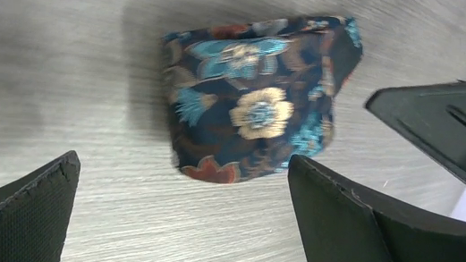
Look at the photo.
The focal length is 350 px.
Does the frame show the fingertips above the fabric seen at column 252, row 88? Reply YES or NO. NO
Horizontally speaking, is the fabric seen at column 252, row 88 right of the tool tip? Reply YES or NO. YES
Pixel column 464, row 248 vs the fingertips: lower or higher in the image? lower
